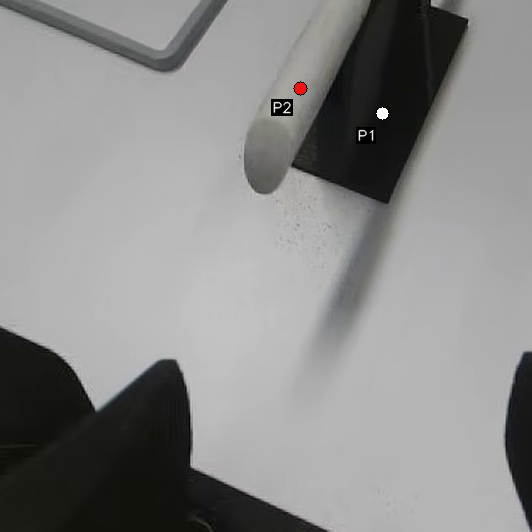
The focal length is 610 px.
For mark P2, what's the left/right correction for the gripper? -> Left by 17 millimetres
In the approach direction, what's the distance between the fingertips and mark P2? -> 140 millimetres
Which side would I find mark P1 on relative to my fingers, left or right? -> Right
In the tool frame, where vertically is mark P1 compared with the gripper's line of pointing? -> Up by 6 millimetres
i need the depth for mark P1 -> 391 millimetres
